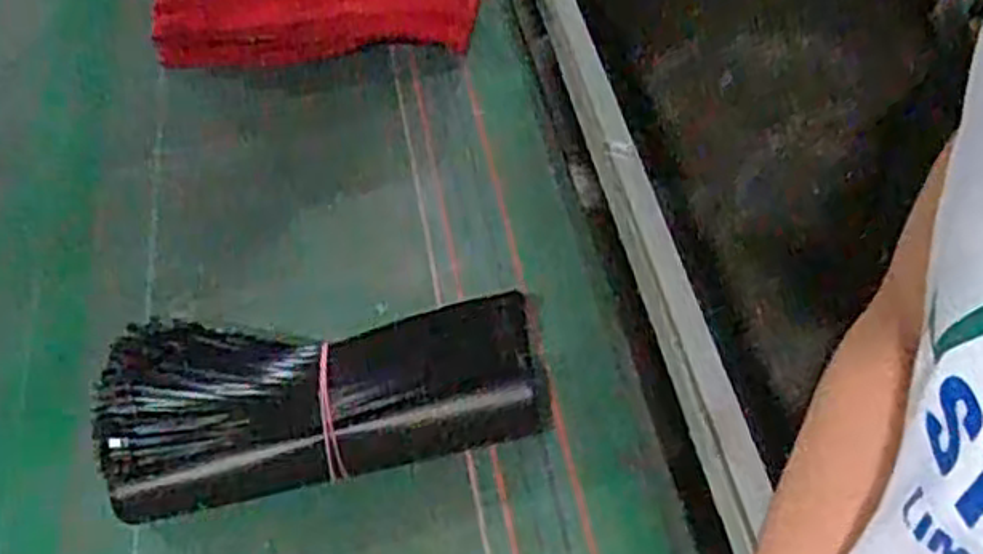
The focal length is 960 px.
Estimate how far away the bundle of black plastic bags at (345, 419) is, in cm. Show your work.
Endpoints: (93, 434), (530, 339)
Actual size ≈ 27.8 cm
Size in the image = √((530 − 93)² + (434 − 339)²) = 447 px
Distance = focal length × actual size / size in the image = 960 × 27.8 / 447 = 59.7 cm
